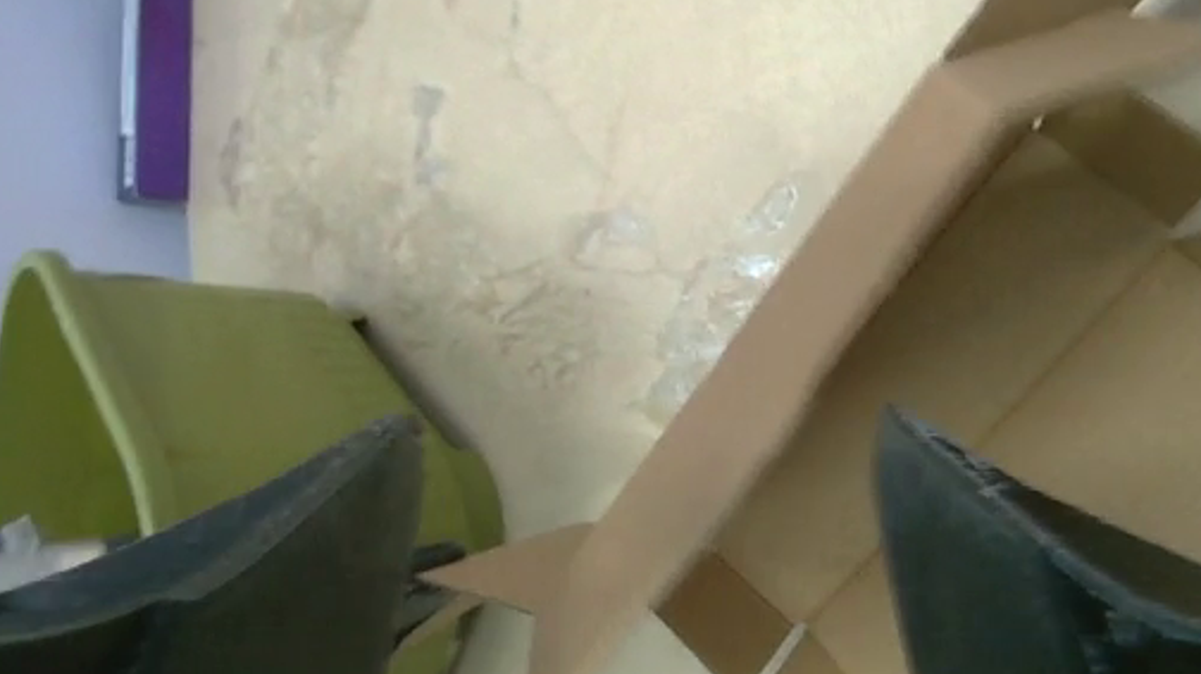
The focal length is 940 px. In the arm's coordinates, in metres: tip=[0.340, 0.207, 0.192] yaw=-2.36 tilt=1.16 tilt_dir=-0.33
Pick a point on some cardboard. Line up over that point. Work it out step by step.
Cardboard: pixel (994, 282)
Going straight down, the gripper lands at: (1077, 416)
Gap right in the picture ≈ -0.019 m
Gap up in the picture ≈ 0.040 m
Picture right, in the arm's axes = (cos(yaw), sin(yaw)) = (cos(-2.36), sin(-2.36)) = (-0.710, -0.704)
Picture up, in the arm's axes = (-sin(yaw), cos(yaw)) = (0.704, -0.710)
Move = gap right * picture right + gap up * picture up = -0.019 * (-0.710, -0.704) + 0.040 * (0.704, -0.710) = (0.042, -0.015) m
Target = tip + move = (0.340, 0.207) + (0.042, -0.015) = (0.382, 0.192) m
Distance to move = sqrt(0.042^2 + (-0.015)^2) = 0.045 m
Lined up already (within 0.02 m)? 0.045 >= 0.02, so no
